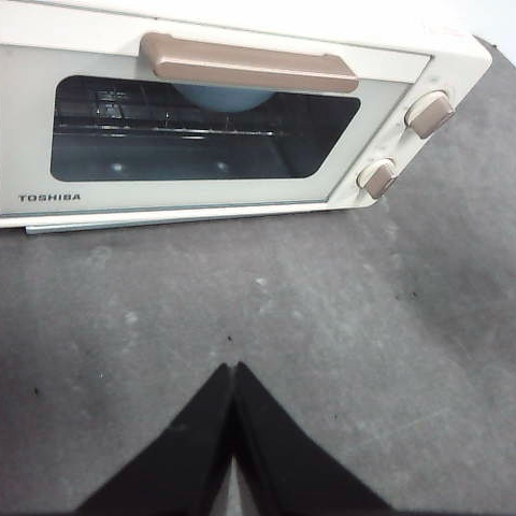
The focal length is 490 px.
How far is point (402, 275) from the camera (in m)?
0.52
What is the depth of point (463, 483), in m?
0.39
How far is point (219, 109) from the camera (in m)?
0.34
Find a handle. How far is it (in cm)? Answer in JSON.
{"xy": [176, 59], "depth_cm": 26.3}
